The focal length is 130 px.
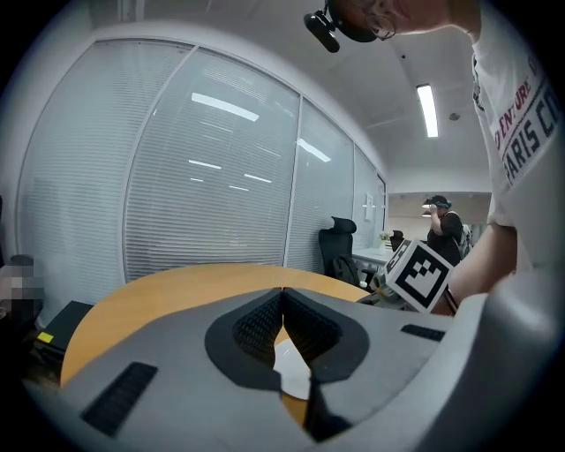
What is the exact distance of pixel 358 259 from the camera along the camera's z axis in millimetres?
1438

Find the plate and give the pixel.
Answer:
[291, 361]

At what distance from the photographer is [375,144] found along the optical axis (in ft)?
7.745

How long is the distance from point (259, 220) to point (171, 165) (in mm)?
641

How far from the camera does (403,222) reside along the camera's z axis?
9.828 ft

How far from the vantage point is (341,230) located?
1240 mm

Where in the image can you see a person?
[441,231]

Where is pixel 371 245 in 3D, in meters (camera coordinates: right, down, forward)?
(1.768, 0.434, 2.331)

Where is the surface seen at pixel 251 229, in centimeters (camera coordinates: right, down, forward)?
(-20.8, 3.5, 89.4)

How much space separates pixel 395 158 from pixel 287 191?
12.313 feet

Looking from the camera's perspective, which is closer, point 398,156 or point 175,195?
point 175,195

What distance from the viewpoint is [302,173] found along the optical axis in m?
1.120

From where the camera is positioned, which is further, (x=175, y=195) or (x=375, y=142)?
(x=375, y=142)

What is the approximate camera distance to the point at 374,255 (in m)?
1.448

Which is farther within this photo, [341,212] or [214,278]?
[341,212]

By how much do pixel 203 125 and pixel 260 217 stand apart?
71.7cm

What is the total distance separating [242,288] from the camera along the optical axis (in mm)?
510

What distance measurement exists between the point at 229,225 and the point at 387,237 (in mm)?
1807

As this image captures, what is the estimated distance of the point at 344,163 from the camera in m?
1.543
